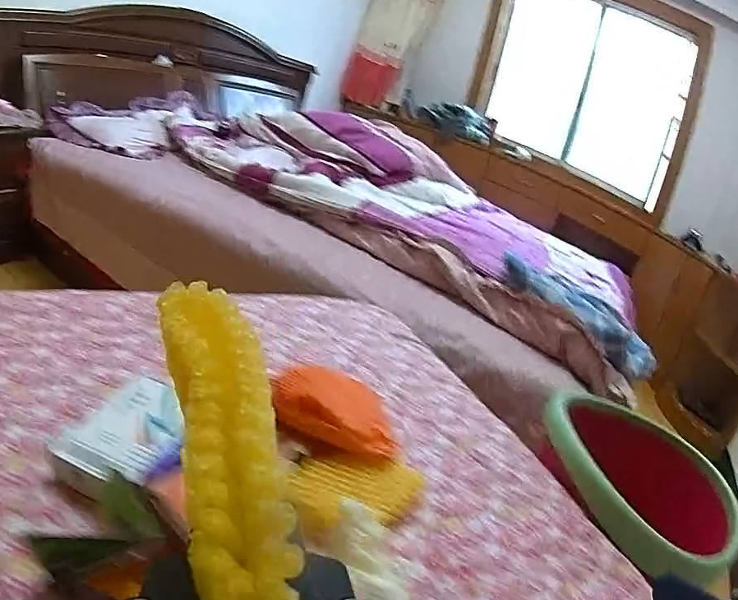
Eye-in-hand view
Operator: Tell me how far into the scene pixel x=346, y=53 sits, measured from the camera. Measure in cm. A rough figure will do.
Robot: around 339cm
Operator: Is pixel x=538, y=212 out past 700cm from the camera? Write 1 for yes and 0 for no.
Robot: 0
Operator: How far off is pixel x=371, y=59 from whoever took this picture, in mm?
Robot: around 3429mm
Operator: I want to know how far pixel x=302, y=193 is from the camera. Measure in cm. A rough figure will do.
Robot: around 130cm
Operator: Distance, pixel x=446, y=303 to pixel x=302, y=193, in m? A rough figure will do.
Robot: around 0.52m
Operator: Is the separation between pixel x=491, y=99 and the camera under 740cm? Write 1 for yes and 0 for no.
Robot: 1
